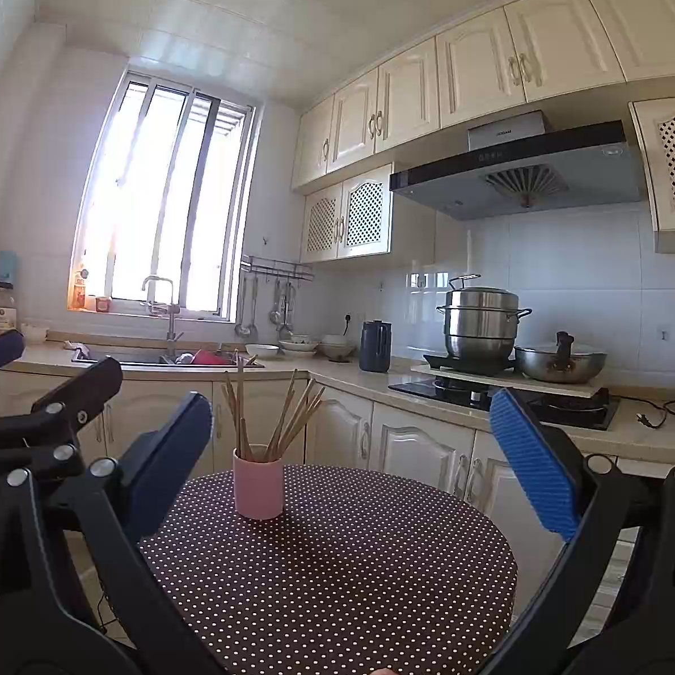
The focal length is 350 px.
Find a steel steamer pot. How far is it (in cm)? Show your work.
Position in the image: (479, 317)
Edge pixels: (459, 358), (494, 288)
Span in pixels = √((494 - 459)² + (358 - 288)²) = 78 px
Physical span ≈ 26.7 cm
Distance = focal length · physical span / span in pixels = 350 · 26.7 / 78 = 119.8 cm
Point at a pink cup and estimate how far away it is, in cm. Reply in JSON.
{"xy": [258, 488], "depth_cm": 45.6}
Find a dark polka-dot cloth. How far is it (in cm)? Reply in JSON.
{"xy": [375, 570], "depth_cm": 35.4}
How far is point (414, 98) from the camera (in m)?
1.322
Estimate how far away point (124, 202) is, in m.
1.505
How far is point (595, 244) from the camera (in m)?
1.101
